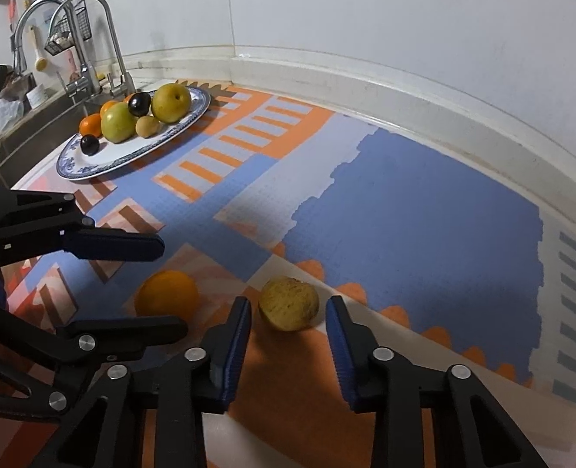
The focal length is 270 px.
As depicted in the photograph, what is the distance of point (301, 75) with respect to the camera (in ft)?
0.933

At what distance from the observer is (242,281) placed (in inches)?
5.82

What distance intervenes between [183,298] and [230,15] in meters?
0.377

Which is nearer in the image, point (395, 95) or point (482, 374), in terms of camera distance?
point (482, 374)

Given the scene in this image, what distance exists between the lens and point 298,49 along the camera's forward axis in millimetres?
275

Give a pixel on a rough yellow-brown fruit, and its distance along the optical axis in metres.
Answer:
(289,303), 0.112 metres

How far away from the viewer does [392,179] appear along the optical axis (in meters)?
0.200

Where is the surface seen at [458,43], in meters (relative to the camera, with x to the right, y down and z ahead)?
(0.161, -0.179, 0.165)

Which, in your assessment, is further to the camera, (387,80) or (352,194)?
(387,80)

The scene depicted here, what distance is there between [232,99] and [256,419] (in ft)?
1.090

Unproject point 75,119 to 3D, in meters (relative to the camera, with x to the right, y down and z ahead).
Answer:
(-0.475, -0.254, 0.418)

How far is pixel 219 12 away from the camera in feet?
0.926

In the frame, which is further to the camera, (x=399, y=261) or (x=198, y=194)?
(x=198, y=194)

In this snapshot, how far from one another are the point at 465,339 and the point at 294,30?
13.65 inches

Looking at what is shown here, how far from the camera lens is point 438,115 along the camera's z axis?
0.220 meters

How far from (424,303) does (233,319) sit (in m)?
0.104

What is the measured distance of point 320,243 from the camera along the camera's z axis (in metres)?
0.163

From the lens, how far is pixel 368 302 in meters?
0.137
